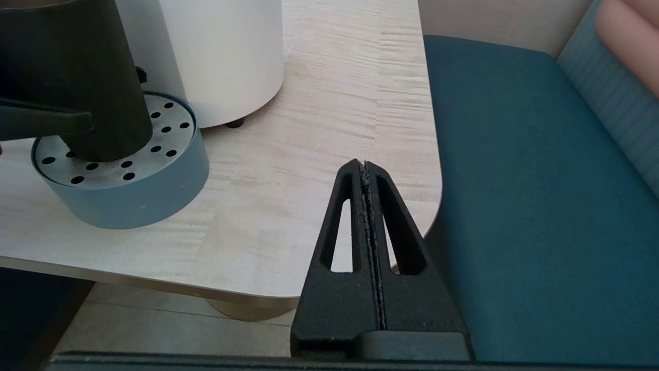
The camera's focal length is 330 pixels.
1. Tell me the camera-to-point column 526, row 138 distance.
77.7 cm
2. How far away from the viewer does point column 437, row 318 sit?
6.9 cm
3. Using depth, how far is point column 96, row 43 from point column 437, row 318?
23.0 cm
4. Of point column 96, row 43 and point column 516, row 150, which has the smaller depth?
Point column 96, row 43
